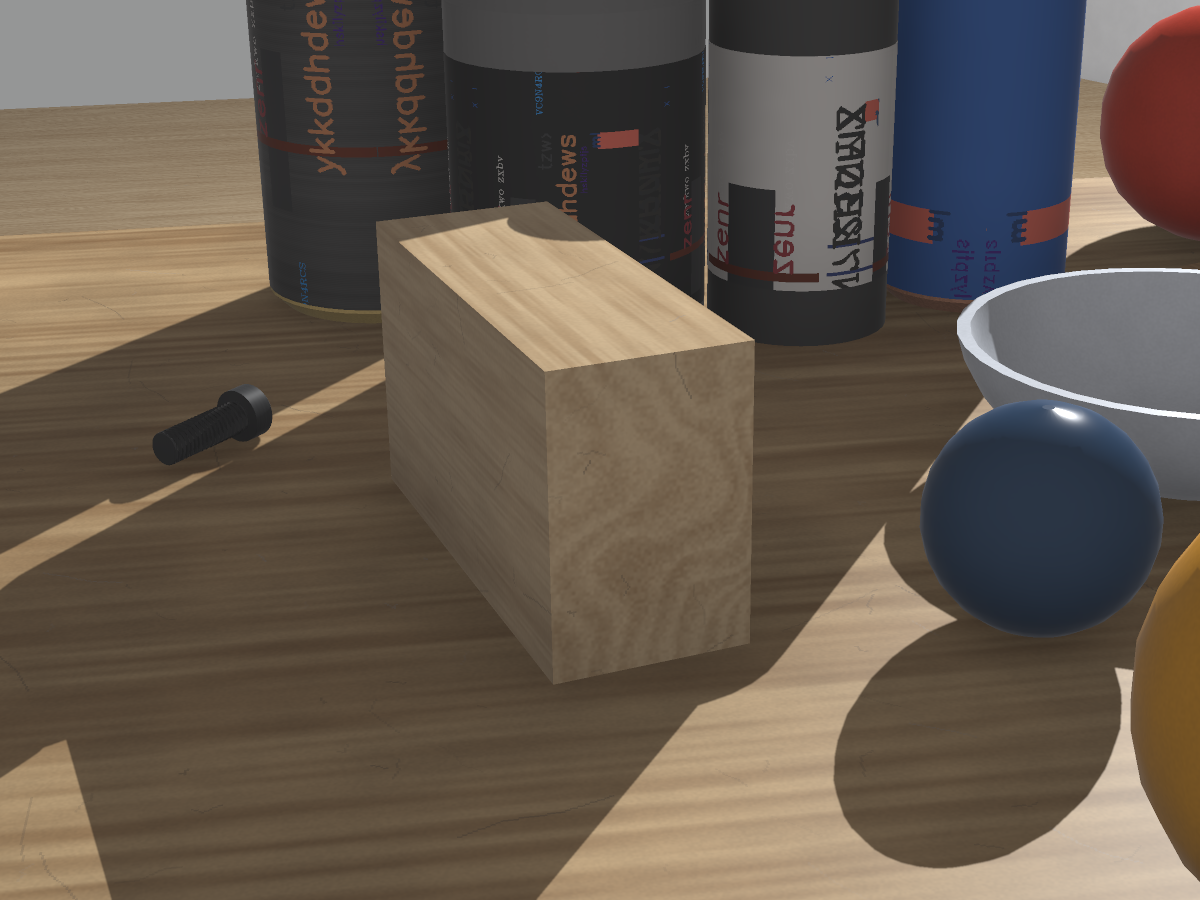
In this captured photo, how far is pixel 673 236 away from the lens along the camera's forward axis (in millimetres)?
466

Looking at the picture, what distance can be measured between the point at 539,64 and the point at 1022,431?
0.16 meters

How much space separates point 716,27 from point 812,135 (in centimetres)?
3.7

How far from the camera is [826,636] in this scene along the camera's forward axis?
0.35m

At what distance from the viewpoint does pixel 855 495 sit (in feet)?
1.35

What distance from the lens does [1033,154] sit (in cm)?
50.5

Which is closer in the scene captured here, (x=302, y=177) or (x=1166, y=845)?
(x=1166, y=845)

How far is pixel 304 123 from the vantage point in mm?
502

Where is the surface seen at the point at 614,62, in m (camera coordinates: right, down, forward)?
(0.003, -0.089, 0.442)

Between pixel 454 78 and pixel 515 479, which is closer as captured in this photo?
pixel 515 479

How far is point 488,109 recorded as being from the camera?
0.45 m

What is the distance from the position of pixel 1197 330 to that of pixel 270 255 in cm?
24.7

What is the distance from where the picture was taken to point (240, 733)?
32.2 centimetres

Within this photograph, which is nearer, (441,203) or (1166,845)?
(1166,845)

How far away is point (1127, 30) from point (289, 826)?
4.82 m

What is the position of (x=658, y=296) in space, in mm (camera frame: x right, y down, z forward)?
(11, -28, 350)

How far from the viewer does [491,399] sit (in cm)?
34.4
